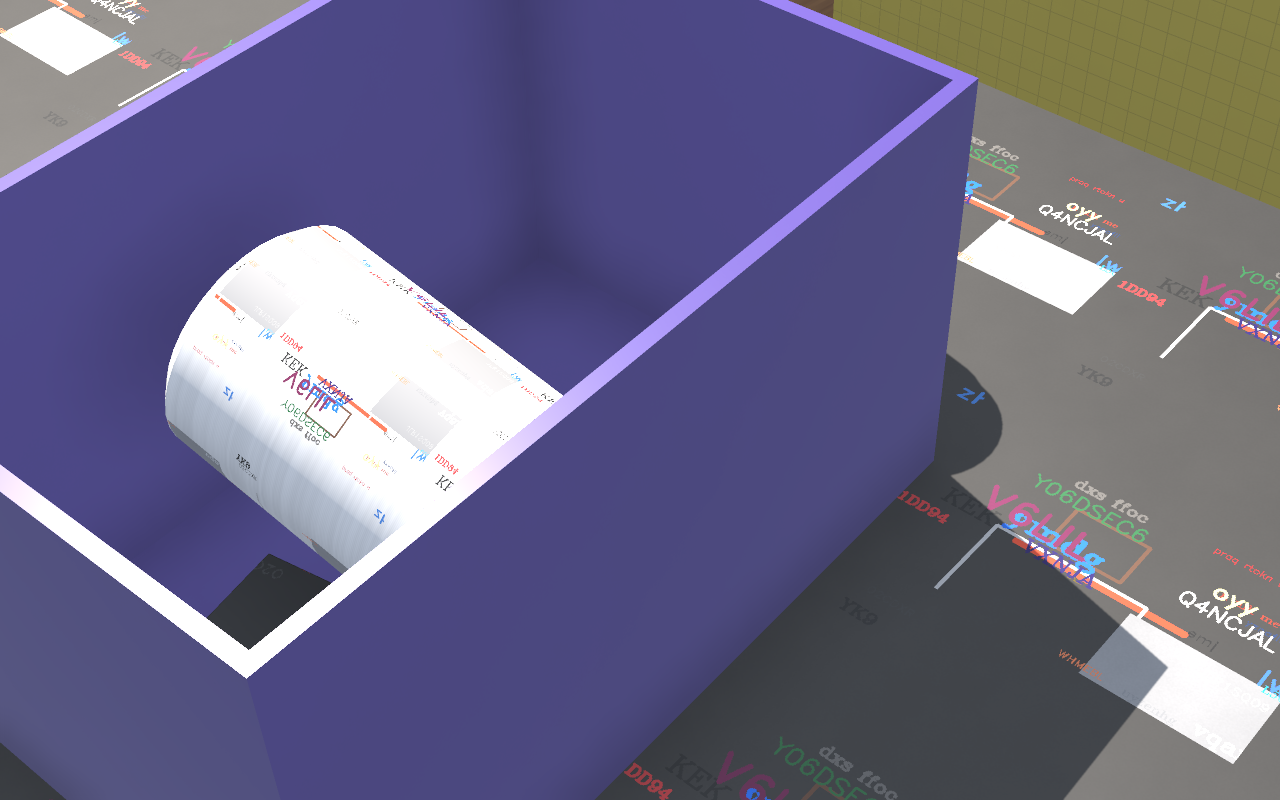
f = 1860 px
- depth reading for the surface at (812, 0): 87.7 cm
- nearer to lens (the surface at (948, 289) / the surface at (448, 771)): the surface at (448, 771)
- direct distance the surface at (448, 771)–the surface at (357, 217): 24.6 cm
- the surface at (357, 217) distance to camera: 68.0 cm
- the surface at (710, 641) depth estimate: 60.8 cm
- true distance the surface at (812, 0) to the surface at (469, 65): 24.4 cm
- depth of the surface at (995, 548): 66.3 cm
